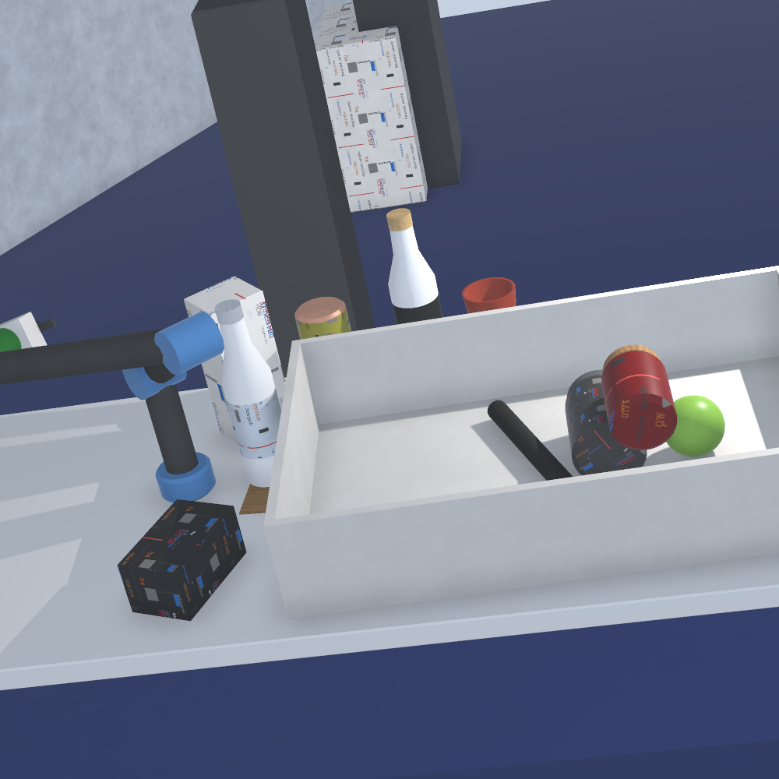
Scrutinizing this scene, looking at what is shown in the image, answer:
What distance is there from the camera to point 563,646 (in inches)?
114.54

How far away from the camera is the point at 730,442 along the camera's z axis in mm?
1856

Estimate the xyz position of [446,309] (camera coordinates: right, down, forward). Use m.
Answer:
(0.144, -0.201, 4.123)

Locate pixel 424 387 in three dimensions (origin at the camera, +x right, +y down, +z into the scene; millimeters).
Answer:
(43, -2, 2032)

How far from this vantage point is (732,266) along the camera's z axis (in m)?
4.038

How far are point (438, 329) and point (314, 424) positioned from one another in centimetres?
19.5

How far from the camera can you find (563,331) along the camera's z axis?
198.9 cm

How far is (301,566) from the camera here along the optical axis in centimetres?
169.3

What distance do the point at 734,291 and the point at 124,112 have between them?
12.023 ft

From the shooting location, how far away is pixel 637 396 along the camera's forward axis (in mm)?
1708

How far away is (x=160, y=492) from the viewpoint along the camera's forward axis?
78.02 inches

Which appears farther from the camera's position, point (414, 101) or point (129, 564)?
point (414, 101)

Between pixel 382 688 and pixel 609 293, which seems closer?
pixel 609 293

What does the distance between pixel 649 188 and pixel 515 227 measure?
0.395 metres

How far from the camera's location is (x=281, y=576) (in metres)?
1.699

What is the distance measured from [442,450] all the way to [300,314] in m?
0.269

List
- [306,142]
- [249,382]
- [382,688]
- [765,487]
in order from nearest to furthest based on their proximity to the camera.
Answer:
[765,487], [249,382], [382,688], [306,142]
